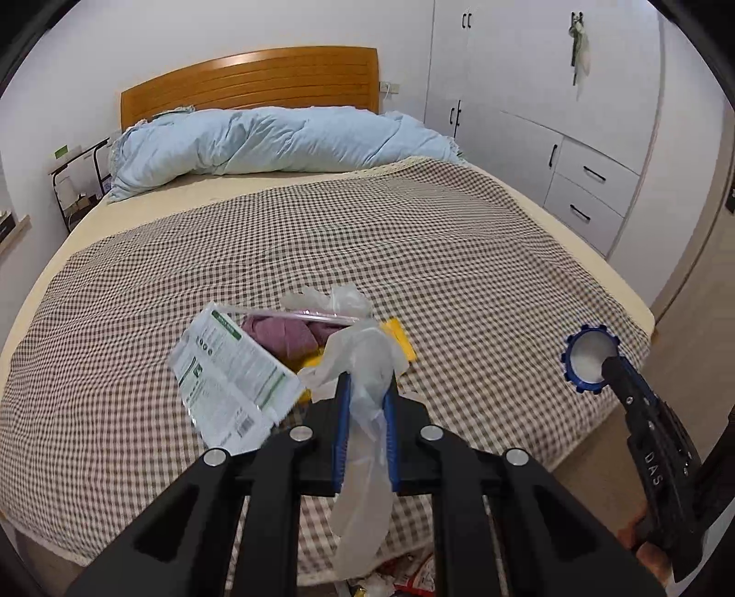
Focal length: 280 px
For this image, determine the depth of the spot at pixel [466, 341].
[a] 78.3 centimetres
[b] 8.6 centimetres
[c] 37.4 centimetres
[d] 17.9 centimetres
Answer: c
Which has the larger depth value, the spot at pixel [155, 340] or the spot at pixel [307, 114]?
[a] the spot at pixel [155, 340]
[b] the spot at pixel [307, 114]
Answer: b
Tell me which of the spot at pixel [251, 366] and the spot at pixel [206, 130] is more distant from the lens.
[a] the spot at pixel [206, 130]
[b] the spot at pixel [251, 366]
Answer: a
Is the camera more than 200 centimetres away from the spot at pixel [467, 207]?
[a] Yes
[b] No
Answer: b
